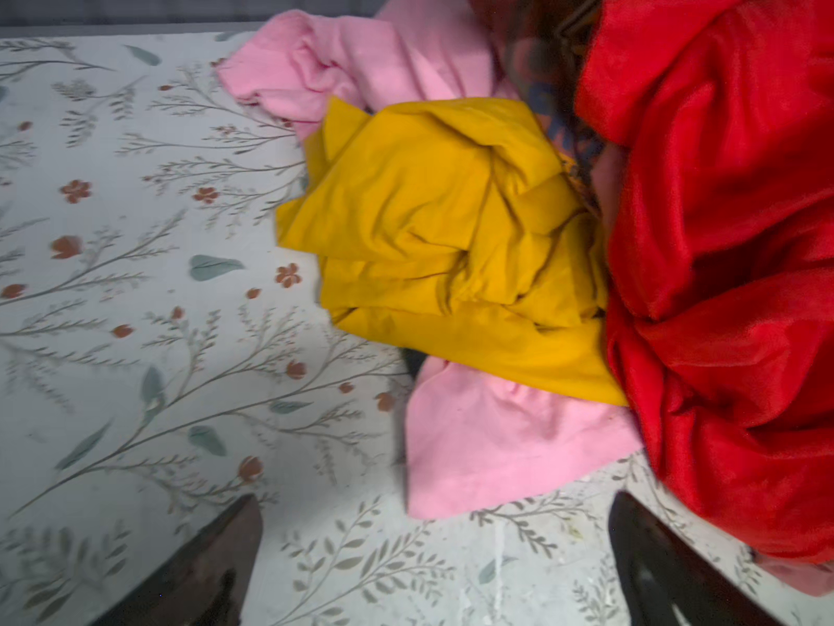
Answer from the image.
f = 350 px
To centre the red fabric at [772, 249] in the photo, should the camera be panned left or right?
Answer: Right.
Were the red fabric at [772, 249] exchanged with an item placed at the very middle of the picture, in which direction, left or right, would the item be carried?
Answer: Right.
